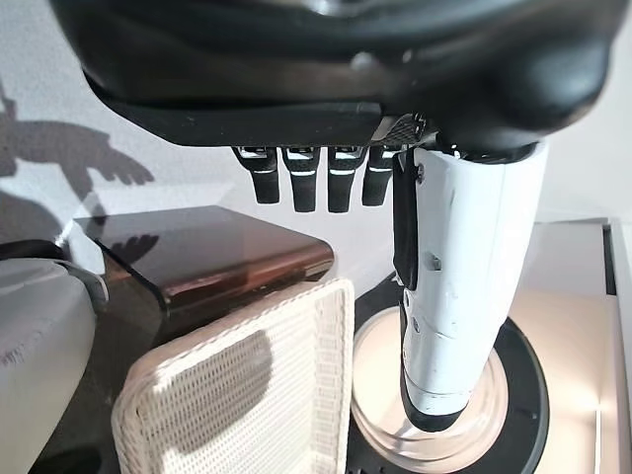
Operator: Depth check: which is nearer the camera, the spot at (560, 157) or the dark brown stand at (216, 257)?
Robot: dark brown stand at (216, 257)
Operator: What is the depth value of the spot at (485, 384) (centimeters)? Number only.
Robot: 54.7
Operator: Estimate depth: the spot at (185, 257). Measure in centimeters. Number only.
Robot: 41.1
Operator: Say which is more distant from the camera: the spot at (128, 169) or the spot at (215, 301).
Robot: spot at (128, 169)
